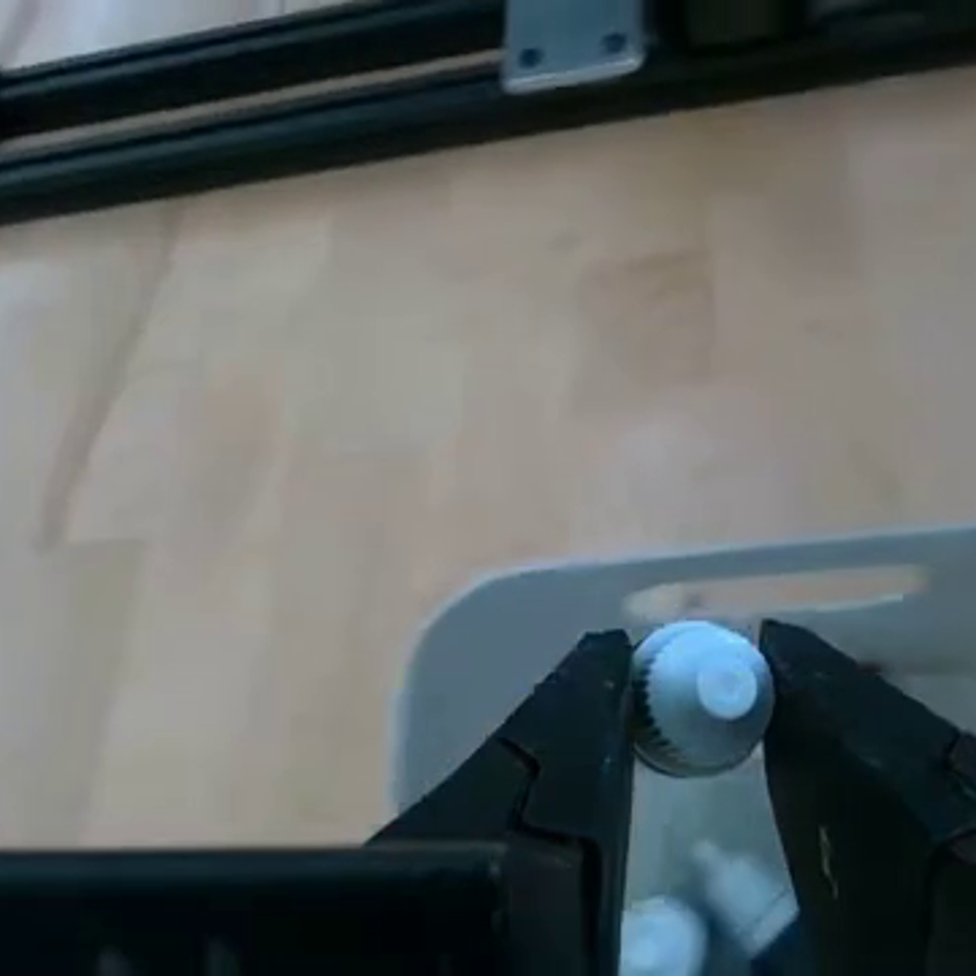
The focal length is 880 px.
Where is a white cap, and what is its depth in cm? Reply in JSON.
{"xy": [703, 681], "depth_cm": 9.3}
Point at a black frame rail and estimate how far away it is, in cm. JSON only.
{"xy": [397, 58], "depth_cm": 33.4}
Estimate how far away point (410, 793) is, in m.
0.151
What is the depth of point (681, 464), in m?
0.252
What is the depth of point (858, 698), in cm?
8.3
